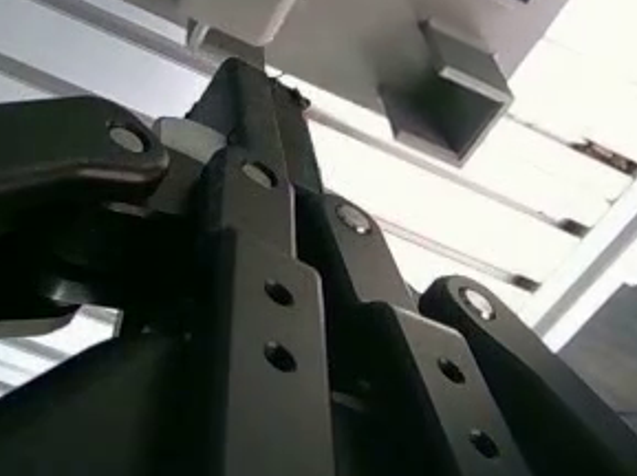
Distance between the spot at x=71, y=14 and the spot at x=393, y=73 please
Give it in mm. -> The distance is about 142 millimetres.
How far off is the spot at x=395, y=179 from whoever took this picture? Give it in mm. -> Roughly 425 millimetres.
Is the spot at x=14, y=142 set back farther from the camera than the spot at x=585, y=314? Yes or no? -> No
The spot at x=585, y=314 to the spot at x=14, y=142, how far? Give it in mm. -> Estimated: 429 millimetres.
I'm wondering how far the spot at x=395, y=179 is from the spot at x=490, y=7. Give it in mm. -> 95 millimetres or so.
Is the spot at x=65, y=422 more remote from the camera than the spot at x=71, y=14? Yes or no? -> No
How far away from the viewer does the spot at x=393, y=73 sit? Give it in mm. -> It's roughly 383 millimetres from the lens.
The spot at x=490, y=7: less than 900 millimetres from camera? Yes or no? -> Yes
